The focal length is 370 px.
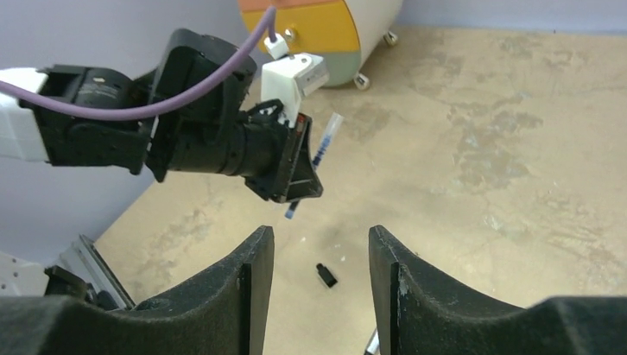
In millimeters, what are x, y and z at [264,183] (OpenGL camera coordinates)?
(-52, -7, -400)

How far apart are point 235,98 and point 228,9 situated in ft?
1.96

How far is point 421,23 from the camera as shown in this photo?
73.6cm

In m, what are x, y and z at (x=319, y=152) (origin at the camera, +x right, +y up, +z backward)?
(0.008, 0.031, -0.467)

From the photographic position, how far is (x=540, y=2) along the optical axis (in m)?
0.58

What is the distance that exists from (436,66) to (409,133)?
0.16 metres

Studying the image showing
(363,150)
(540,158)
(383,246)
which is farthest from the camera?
(363,150)

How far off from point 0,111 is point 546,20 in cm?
70.0

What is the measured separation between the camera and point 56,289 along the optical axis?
1.492 ft

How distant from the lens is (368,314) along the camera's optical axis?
41.1 centimetres

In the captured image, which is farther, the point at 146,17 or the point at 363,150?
the point at 146,17

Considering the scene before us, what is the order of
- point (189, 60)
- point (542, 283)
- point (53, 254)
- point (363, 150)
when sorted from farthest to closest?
point (53, 254) → point (363, 150) → point (542, 283) → point (189, 60)

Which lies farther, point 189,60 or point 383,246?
point 189,60

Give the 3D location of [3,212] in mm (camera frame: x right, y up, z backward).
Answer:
(-535, -60, -648)

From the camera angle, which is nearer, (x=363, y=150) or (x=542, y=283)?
(x=542, y=283)

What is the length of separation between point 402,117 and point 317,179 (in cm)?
21.0

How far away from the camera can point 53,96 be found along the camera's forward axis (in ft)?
0.91

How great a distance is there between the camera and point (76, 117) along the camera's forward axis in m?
0.27

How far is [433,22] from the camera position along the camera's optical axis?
72.0 cm

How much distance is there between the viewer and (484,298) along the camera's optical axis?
2.95 inches

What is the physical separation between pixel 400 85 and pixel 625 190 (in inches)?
14.21

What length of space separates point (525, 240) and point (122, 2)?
74.2cm

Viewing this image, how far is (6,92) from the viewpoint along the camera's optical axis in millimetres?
265
